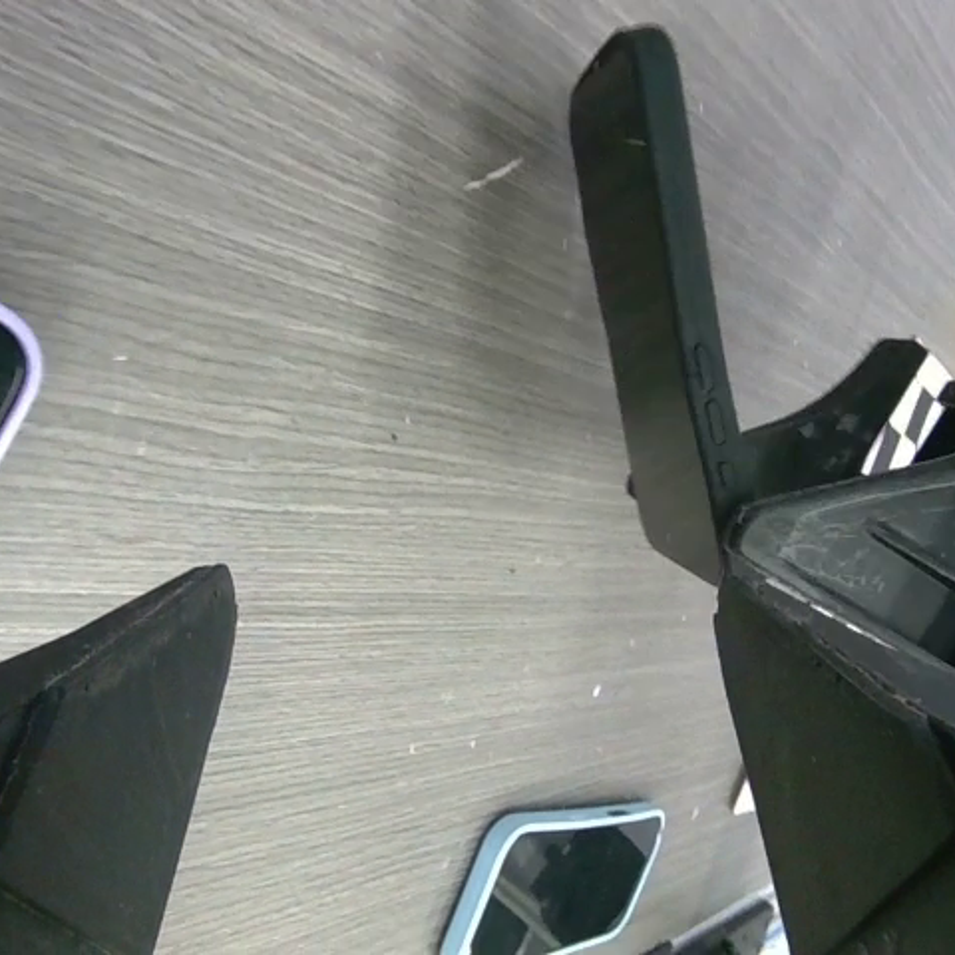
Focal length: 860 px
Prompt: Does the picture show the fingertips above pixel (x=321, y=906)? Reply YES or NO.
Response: YES.

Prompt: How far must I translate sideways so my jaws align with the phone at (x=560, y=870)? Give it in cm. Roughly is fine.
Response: It's 4 centimeters right.

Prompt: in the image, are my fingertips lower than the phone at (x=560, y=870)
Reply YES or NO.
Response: NO.

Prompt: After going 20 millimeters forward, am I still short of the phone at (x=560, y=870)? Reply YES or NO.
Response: YES

